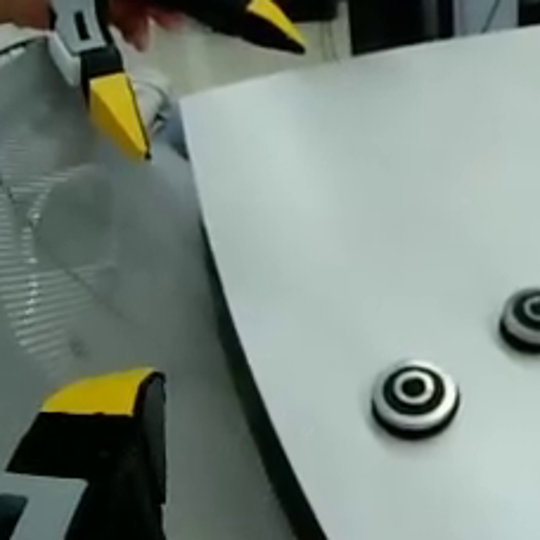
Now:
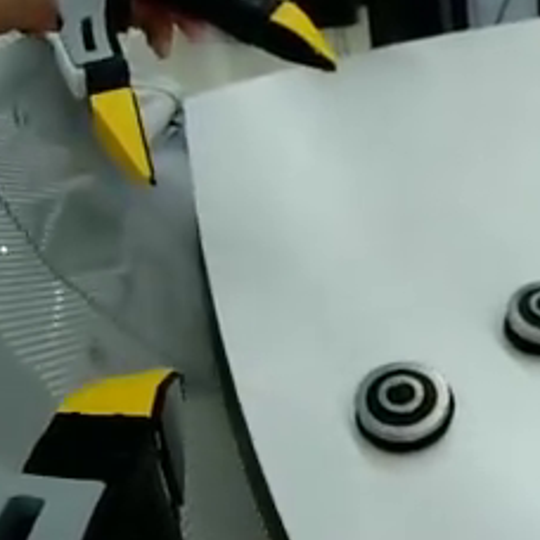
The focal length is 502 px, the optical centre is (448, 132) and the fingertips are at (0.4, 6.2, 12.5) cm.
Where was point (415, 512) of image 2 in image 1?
[429, 493]
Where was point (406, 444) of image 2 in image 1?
[418, 432]
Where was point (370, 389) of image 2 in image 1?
[386, 383]
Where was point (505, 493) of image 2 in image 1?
[507, 476]
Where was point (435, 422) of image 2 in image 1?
[444, 413]
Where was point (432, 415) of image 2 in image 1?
[441, 407]
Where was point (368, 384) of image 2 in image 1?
[383, 378]
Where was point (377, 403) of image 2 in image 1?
[393, 395]
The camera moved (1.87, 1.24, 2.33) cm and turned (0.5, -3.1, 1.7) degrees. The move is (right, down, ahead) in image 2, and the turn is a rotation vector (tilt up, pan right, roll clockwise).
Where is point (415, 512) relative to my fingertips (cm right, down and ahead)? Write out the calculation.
Same point in image 1: (429, 493)
Lens distortion: too large to triangulate
Estimated depth ≈ 15.8 cm
Right of the camera ≈ -1.3 cm
Down from the camera ≈ 15.2 cm
Offset = (right, down, depth) - fingertips = (-1.3, 15.2, 15.8) - (0.4, 6.2, 12.5) = (-1.7, 9.0, 3.3) cm
Between the fingers? no
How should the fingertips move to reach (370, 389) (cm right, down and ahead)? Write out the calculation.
Same point in image 1: (386, 383)
Lens distortion: significant, but it mostly cancels in the depth
Without the rotation = (386, 383) rotated by (-0.5, 3.1, -1.7) degrees = (421, 389)
Disparity in x = 421 - 370 = 51 px
Pixels from centre = 421 - 448 = -27 px
Depth = (focal length × move right - pixels from centre × move ahead) / disparity = (502 × 1.87 - (-27) × 2.33) / 51 = (938.74 - (-62.91)) / 51 = 1001.65 / 51 = 19.6 cm
Right of the camera ≈ -3.4 cm
Down from the camera ≈ 11.2 cm
Offset = (right, down, depth) - fingertips = (-3.4, 11.2, 19.6) - (0.4, 6.2, 12.5) = (-3.8, 5.0, 7.1) cm
Between the fingers? no
